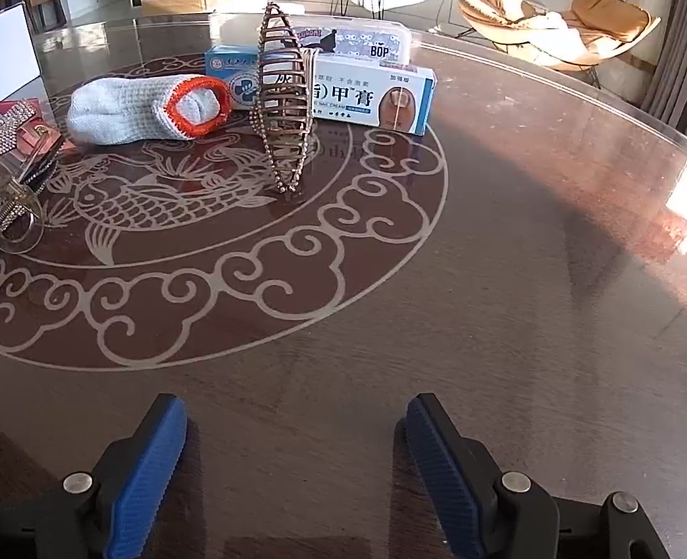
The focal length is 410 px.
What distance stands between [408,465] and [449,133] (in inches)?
8.41

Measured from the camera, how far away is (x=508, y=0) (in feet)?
4.770

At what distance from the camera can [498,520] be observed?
66 millimetres

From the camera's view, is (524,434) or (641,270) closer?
(524,434)

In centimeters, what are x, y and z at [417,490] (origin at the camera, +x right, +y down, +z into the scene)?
(2.4, 6.4, 11.1)

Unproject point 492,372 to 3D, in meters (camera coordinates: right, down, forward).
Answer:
(0.056, 0.033, 0.141)

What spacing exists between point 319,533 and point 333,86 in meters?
0.228

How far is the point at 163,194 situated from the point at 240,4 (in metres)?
3.035

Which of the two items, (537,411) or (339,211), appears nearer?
(537,411)

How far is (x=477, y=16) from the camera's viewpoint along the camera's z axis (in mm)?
1351

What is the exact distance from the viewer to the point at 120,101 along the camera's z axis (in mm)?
197

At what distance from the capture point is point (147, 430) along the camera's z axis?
0.088 meters

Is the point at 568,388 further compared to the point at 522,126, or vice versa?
the point at 522,126

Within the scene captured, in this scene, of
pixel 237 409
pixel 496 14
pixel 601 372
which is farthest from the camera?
pixel 496 14

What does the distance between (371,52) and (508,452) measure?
0.239 m

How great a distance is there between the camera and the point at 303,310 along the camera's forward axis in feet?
0.495

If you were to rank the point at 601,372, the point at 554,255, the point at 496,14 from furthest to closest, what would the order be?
the point at 496,14 → the point at 554,255 → the point at 601,372

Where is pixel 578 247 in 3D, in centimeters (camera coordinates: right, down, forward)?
(12.8, -1.8, 19.3)

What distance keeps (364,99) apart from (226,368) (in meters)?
0.180

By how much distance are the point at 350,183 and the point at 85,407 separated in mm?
159

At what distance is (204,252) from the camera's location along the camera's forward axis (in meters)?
0.165

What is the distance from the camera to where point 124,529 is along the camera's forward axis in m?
0.059

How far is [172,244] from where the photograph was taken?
0.546 ft
